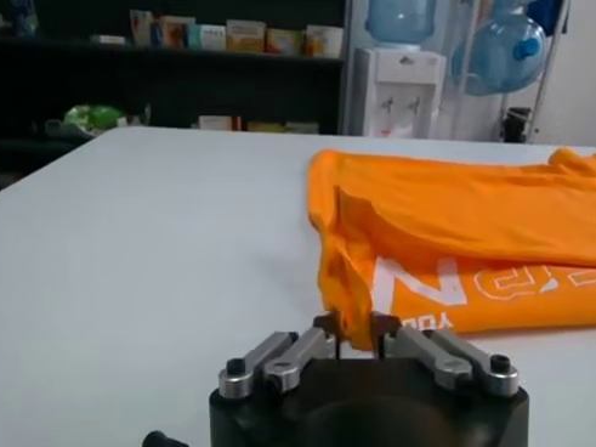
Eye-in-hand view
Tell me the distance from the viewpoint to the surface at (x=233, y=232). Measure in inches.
Roughly 13.1 inches.

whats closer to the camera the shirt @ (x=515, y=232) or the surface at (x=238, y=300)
The surface at (x=238, y=300).

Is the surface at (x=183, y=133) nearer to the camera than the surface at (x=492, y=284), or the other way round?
The surface at (x=492, y=284).

